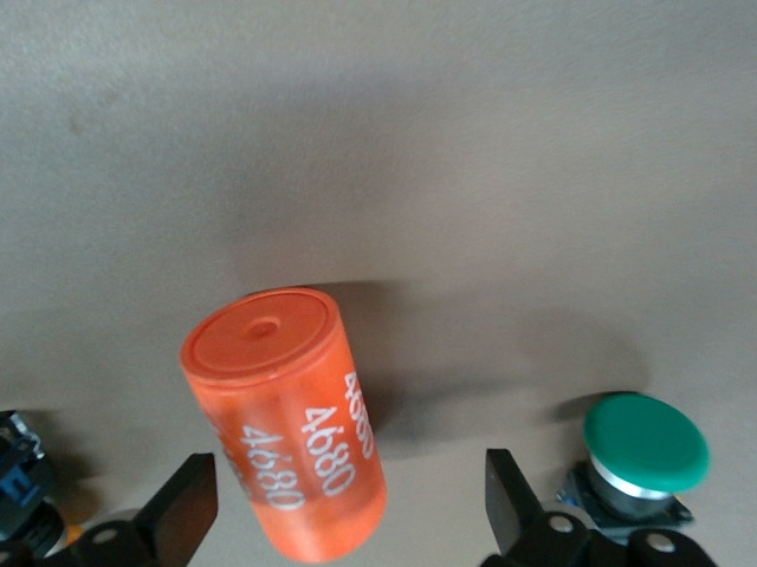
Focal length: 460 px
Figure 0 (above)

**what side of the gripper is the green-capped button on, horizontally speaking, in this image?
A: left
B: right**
B

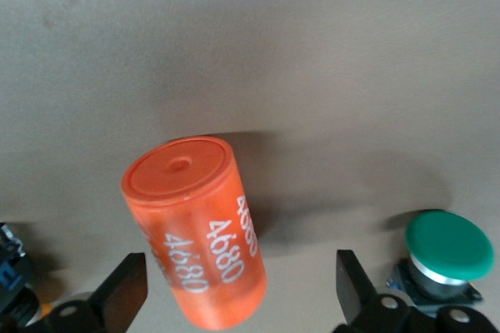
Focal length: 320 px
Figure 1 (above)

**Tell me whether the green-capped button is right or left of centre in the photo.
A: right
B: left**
A

